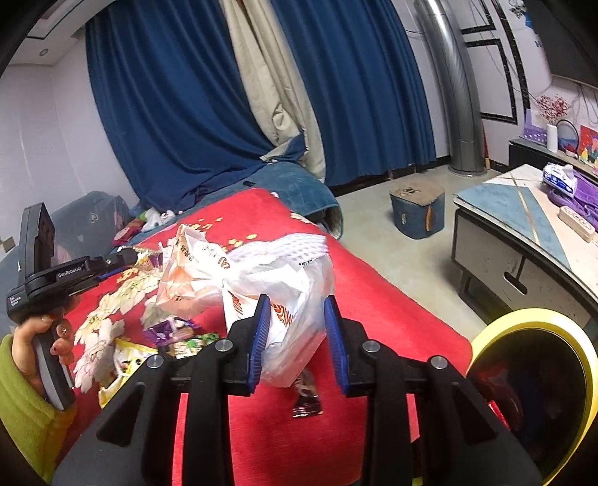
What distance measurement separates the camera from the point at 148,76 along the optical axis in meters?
1.107

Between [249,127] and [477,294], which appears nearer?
[477,294]

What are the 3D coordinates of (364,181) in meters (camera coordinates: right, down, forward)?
(0.610, -0.576, 1.956)

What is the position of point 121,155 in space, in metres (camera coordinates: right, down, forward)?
(-1.353, -0.694, 1.273)

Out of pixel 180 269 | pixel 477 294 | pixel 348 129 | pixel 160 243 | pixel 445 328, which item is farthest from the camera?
pixel 348 129

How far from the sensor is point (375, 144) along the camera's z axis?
172.4cm

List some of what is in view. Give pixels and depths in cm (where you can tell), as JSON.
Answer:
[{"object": "small dark wrapper", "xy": [307, 402], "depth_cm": 14.2}, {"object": "white plastic bag", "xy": [292, 299]}, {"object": "low counter", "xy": [523, 239]}]

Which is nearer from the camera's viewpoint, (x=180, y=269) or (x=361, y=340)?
(x=361, y=340)

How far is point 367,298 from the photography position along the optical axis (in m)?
0.228

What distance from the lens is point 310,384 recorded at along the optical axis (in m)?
0.154

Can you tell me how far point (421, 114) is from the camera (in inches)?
62.65

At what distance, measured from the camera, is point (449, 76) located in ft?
4.048

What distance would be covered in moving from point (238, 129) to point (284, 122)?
1.133 ft

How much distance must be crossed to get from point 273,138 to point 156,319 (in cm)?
151.3

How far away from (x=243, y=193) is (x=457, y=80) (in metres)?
2.045

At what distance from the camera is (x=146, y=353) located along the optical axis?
214mm

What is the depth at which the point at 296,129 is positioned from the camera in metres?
1.475

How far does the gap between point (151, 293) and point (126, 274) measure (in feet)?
0.722
